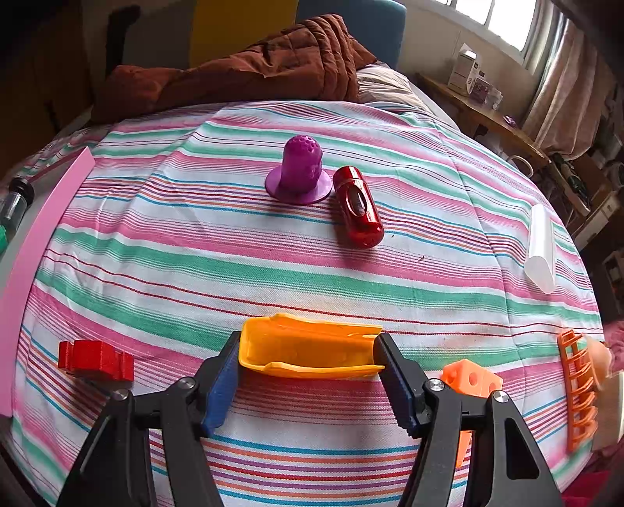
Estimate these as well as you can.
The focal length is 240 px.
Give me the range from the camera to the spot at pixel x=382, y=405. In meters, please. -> Around 0.109 m.
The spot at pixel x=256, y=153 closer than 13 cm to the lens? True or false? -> false
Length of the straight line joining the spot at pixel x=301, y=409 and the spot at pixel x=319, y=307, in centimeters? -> 5.9 cm or so.
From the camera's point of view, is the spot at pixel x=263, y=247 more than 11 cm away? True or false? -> true
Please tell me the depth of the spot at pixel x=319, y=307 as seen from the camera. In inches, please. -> Approximately 5.4 in.
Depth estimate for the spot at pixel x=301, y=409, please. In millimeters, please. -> The depth is 105 mm.
